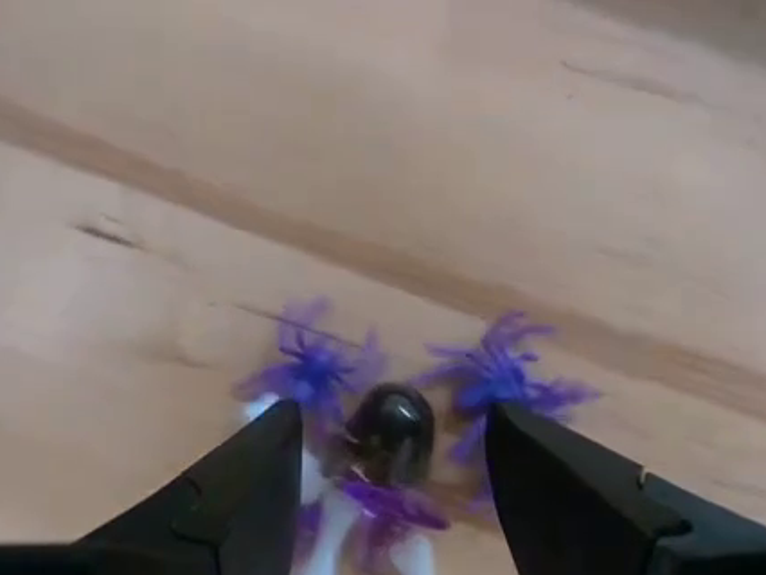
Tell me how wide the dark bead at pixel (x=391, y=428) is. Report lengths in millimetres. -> 19 millimetres or so.
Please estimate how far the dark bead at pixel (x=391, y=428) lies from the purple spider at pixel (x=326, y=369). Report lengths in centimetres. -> I'd say 1.9 centimetres.
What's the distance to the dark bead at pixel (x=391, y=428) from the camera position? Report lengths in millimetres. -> Maybe 120 millimetres.
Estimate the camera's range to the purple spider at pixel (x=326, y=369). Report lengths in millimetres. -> The camera is 127 millimetres from the purple spider at pixel (x=326, y=369).
